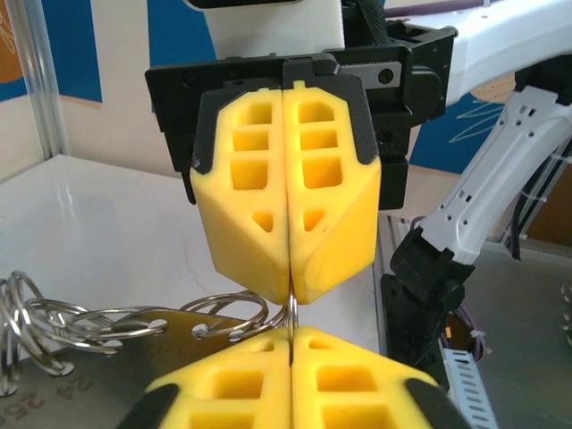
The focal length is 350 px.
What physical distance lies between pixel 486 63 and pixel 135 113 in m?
0.69

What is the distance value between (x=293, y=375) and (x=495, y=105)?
0.70 m

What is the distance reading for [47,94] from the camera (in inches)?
28.91

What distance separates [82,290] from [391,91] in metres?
0.48

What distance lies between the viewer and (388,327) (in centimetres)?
48.5

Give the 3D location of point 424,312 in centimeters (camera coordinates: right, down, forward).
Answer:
(17.3, 12.3, 43.7)

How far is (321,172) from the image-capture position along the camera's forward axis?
0.09 metres

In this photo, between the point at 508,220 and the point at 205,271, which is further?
the point at 508,220

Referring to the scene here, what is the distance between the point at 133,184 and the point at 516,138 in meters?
0.66

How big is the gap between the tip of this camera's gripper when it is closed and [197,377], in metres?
0.03

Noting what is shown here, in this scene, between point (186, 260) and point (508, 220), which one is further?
point (508, 220)

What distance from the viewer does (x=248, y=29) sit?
13.1 centimetres

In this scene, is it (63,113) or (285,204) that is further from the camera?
(63,113)

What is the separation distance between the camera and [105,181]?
2.353ft

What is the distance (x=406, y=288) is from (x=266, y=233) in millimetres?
418

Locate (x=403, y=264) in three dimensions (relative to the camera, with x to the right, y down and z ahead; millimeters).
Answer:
(146, 63, 437)

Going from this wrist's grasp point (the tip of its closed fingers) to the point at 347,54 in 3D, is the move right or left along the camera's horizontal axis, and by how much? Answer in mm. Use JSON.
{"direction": "right", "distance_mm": 22}

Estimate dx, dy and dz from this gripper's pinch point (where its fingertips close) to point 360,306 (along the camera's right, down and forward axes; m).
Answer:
(0.109, 0.103, 0.430)

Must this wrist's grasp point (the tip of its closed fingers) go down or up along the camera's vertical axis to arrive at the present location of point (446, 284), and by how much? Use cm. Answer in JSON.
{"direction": "down", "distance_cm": 4.8}

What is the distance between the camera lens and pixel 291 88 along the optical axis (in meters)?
0.11

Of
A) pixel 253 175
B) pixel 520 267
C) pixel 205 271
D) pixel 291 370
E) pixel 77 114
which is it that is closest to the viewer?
pixel 291 370

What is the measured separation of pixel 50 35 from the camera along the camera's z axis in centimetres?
69.0

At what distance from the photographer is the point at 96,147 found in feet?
2.62

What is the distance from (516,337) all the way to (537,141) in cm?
31.5

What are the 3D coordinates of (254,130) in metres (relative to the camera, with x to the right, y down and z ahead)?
(-0.009, -0.024, 0.100)

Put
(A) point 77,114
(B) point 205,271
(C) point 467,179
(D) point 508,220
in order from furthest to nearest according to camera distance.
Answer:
(A) point 77,114 → (D) point 508,220 → (B) point 205,271 → (C) point 467,179

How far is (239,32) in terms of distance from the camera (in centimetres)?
13.2
